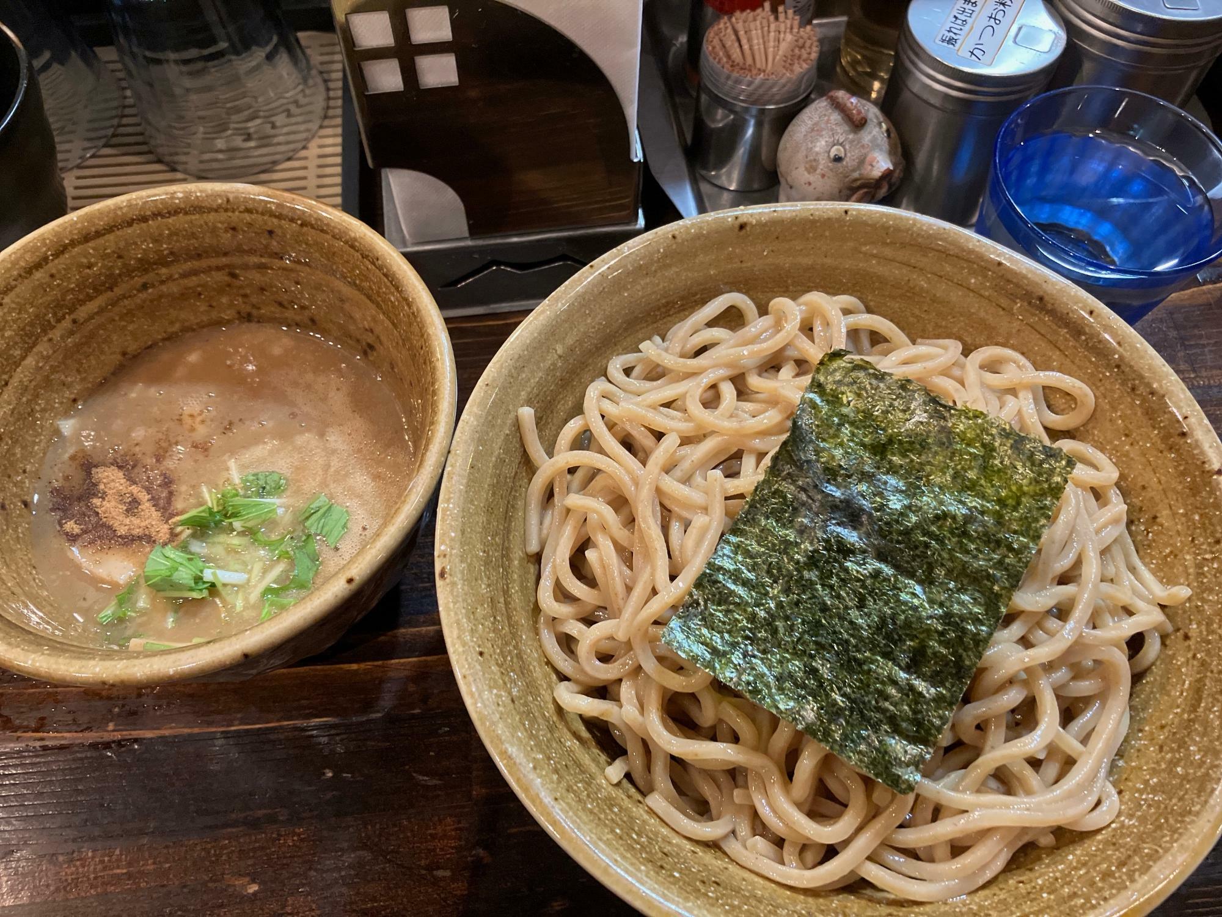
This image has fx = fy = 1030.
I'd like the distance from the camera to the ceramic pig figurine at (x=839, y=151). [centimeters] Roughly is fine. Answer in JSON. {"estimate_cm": 38}
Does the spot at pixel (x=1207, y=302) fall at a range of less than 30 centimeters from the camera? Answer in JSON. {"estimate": false}
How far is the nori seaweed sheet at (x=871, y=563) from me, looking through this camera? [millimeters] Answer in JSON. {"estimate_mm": 267}
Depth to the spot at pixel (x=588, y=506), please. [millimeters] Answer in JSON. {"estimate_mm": 293}
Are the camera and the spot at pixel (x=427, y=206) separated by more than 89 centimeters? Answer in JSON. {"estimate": false}
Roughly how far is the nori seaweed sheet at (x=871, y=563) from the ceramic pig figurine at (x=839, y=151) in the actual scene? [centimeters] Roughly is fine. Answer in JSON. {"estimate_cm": 18}
